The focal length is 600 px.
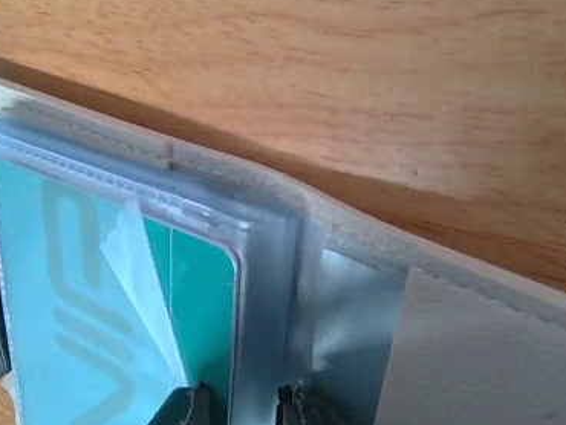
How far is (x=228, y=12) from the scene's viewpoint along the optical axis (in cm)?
8.3

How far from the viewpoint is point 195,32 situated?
88mm

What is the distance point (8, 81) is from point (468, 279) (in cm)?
9.5

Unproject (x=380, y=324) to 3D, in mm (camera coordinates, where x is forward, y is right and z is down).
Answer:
(83, 13, 15)

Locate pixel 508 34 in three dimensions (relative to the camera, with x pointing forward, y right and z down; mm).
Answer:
(64, 24, -19)

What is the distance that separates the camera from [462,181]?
72 millimetres

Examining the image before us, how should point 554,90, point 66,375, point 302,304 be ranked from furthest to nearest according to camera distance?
point 66,375, point 302,304, point 554,90

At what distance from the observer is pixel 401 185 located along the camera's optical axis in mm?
77

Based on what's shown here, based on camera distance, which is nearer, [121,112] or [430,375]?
[430,375]

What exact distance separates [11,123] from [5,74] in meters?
0.020

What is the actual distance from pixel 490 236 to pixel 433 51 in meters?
0.023

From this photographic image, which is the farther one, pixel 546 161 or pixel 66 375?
pixel 66 375

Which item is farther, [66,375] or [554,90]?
[66,375]

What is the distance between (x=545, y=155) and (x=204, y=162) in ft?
0.158

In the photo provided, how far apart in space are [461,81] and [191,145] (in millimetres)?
43

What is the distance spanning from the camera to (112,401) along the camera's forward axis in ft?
0.356

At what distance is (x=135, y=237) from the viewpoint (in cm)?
9.1

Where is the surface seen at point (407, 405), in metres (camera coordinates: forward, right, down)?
(0.084, 0.017, 0.027)

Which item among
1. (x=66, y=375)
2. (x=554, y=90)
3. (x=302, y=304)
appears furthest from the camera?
(x=66, y=375)

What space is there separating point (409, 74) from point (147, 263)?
0.047 m

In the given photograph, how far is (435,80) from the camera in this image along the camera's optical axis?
0.070 metres

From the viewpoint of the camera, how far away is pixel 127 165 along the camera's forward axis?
0.092 metres

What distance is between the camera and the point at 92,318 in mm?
103
